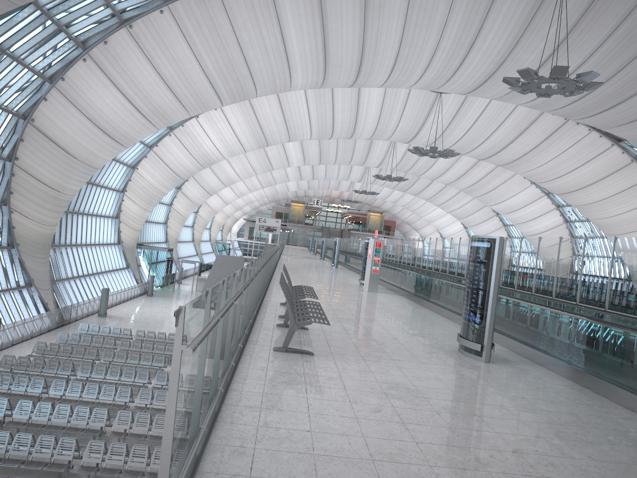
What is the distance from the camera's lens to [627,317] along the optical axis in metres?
8.65

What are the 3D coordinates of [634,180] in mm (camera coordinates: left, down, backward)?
(-26648, -4910, -46565)

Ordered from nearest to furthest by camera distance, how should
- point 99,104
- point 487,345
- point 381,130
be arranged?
point 487,345 → point 99,104 → point 381,130

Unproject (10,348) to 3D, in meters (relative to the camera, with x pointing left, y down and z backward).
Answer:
(13.98, 4.95, -25.01)

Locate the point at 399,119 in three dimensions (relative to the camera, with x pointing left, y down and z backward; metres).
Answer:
(-6.89, -10.16, -46.82)

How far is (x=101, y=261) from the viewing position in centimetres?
4267

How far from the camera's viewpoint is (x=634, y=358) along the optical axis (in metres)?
6.48

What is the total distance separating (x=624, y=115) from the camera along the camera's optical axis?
32.6m

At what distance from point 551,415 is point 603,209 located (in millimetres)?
51084

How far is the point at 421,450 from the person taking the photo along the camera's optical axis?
4.19 meters

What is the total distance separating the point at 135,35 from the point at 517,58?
1938 centimetres

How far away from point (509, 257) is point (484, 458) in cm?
1076

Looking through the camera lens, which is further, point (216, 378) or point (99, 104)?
point (99, 104)

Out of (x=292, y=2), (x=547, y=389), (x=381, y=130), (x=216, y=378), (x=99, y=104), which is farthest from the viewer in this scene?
(x=381, y=130)

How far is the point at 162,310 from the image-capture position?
134 ft

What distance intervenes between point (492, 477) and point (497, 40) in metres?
28.1

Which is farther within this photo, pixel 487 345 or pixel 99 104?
pixel 99 104

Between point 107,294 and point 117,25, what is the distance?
17831mm

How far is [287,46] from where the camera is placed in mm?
28166

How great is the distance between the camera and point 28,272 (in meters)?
30.3

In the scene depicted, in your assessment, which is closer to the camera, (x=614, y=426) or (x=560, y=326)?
(x=614, y=426)

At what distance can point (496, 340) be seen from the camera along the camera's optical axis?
10.4m

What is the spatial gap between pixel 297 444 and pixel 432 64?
29.5m
